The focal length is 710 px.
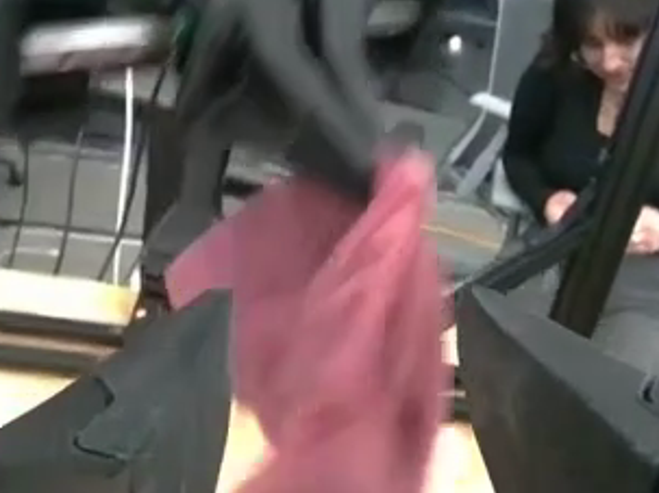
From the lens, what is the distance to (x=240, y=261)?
0.774ft

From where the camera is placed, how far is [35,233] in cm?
251.5

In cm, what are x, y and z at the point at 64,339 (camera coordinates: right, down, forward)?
(-26.8, 9.4, 70.1)

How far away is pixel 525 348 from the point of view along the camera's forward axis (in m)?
0.09

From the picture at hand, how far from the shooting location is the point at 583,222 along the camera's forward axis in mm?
639

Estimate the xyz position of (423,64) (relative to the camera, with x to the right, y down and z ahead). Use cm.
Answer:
(4.1, -8.1, 31.0)

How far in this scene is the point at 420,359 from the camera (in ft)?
0.61

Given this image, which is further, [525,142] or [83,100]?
[525,142]

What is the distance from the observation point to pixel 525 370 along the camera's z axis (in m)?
0.09

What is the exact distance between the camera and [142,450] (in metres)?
0.06

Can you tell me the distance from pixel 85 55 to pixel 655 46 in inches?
20.40

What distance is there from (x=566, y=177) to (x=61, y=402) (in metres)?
1.46

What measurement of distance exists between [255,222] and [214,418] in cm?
15.0

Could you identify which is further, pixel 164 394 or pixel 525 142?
pixel 525 142

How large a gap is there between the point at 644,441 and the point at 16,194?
298.8 cm

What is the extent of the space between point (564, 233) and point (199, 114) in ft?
1.57

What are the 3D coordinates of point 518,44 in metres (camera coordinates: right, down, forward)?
(0.653, -0.704, 2.444)

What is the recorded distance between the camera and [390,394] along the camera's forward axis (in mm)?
182

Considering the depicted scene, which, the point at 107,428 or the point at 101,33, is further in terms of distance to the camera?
the point at 101,33

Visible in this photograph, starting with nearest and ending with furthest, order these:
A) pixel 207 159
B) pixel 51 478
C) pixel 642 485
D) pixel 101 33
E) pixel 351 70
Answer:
pixel 51 478, pixel 642 485, pixel 101 33, pixel 351 70, pixel 207 159

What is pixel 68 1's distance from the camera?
0.19 meters

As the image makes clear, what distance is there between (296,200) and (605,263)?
19.33 inches

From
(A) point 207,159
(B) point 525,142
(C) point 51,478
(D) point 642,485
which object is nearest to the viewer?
(C) point 51,478
